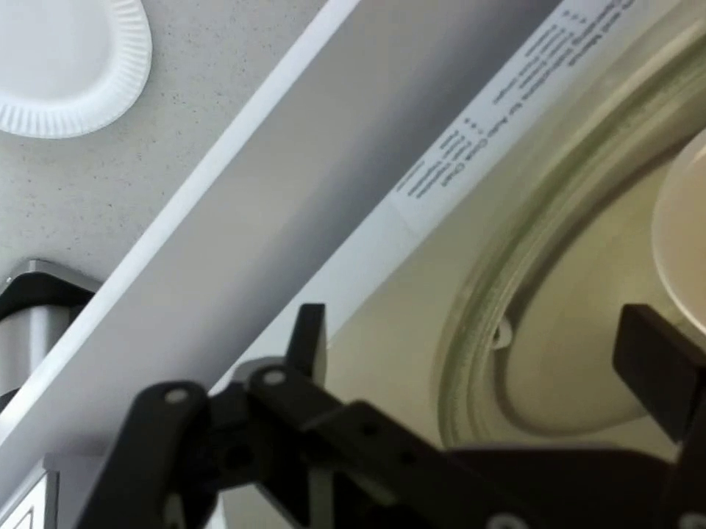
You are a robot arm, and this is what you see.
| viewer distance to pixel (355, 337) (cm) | 19 |
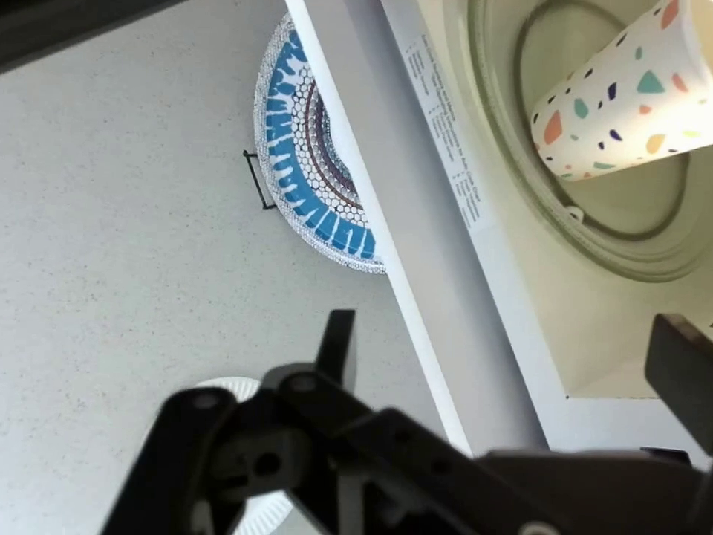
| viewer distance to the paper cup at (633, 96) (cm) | 27 |
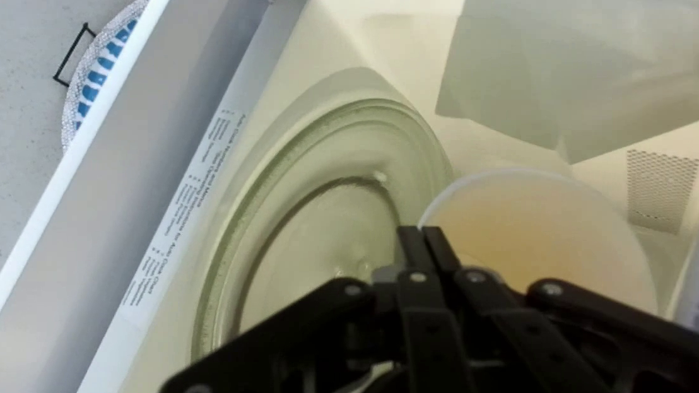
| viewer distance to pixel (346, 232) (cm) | 33 |
